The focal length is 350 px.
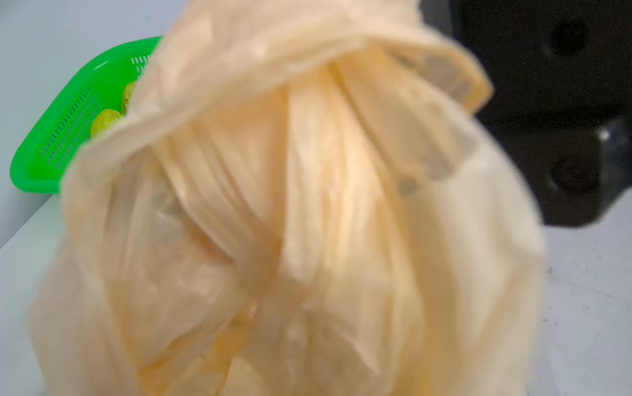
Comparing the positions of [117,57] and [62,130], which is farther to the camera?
[117,57]

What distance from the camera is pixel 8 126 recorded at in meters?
0.407

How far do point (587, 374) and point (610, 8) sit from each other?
28.3 centimetres

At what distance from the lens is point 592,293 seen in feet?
1.040

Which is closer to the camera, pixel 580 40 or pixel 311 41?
pixel 311 41

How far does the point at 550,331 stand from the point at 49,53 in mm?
625

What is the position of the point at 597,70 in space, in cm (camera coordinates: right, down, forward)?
(5.0, -2.1, 8.1)

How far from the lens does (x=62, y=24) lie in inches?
17.72

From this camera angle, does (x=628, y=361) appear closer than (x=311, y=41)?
No

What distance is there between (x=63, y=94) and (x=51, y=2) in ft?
0.371

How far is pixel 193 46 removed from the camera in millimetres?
57

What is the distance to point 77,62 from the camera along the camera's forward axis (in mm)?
478

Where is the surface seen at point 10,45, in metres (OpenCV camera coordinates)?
(-0.390, -0.187, 0.396)

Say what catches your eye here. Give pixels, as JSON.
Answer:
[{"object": "knot", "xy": [264, 269]}]

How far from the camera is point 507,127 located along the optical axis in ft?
0.285

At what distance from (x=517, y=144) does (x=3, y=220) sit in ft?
1.927

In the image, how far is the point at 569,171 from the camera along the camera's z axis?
82mm

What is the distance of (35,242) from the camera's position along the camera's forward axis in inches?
15.94
